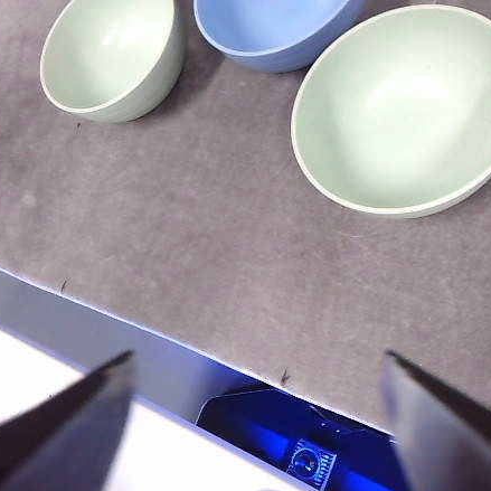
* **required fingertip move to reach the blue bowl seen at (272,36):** right by 0 in, up by 4 in, forward by 13 in
